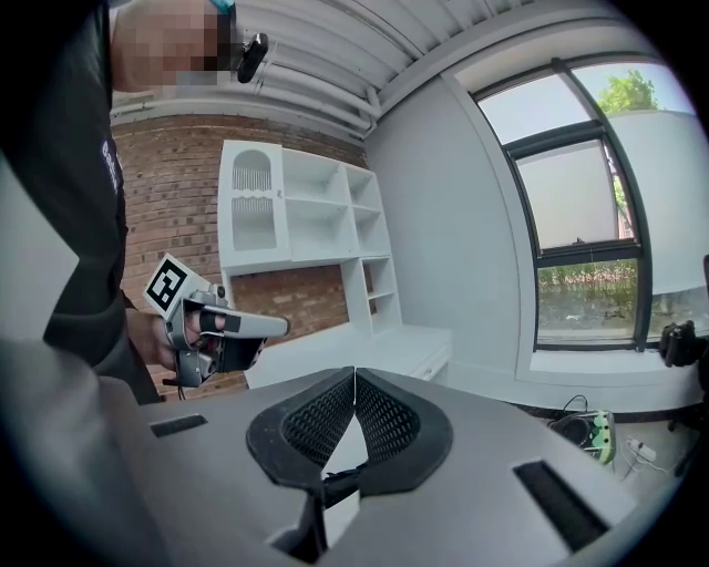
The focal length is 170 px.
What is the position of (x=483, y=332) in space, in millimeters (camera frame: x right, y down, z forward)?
(862, 334, 956)

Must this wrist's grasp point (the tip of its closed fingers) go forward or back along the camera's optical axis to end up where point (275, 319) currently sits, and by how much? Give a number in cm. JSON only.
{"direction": "forward", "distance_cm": 7.4}

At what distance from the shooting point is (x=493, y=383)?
89.1cm

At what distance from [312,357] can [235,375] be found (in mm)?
478

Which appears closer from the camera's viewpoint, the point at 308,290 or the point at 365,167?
the point at 308,290

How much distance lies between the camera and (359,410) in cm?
9.3

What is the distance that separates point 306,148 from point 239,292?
1.213 meters

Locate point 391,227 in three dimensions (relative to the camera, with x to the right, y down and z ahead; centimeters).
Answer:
(30.8, -49.6, 141.9)

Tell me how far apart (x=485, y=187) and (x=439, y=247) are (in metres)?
0.515

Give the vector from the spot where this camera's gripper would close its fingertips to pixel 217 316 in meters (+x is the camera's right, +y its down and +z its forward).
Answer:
(-0.144, -0.018, 0.043)

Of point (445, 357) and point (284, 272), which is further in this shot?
point (284, 272)

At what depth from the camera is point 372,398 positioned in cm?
8.3

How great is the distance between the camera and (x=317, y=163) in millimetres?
881

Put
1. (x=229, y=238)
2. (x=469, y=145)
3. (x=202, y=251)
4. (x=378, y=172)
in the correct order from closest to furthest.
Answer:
(x=229, y=238) < (x=202, y=251) < (x=469, y=145) < (x=378, y=172)

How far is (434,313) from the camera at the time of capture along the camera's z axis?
48.22 inches

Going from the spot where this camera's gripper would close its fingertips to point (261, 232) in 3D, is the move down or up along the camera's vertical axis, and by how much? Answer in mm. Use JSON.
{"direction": "up", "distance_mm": 313}

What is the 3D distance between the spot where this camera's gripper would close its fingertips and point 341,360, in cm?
69.8

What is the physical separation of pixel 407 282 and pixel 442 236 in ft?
1.560

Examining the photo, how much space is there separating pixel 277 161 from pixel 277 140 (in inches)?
23.98

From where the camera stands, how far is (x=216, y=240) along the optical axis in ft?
2.458

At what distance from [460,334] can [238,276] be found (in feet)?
4.905

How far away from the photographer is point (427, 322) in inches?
50.52

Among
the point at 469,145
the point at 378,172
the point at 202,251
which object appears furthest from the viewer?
the point at 378,172

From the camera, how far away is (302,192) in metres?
0.986

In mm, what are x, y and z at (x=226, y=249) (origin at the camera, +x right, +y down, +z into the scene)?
(-507, -133, 550)

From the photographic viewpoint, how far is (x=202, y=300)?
0.156 m

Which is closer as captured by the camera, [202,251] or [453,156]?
[202,251]
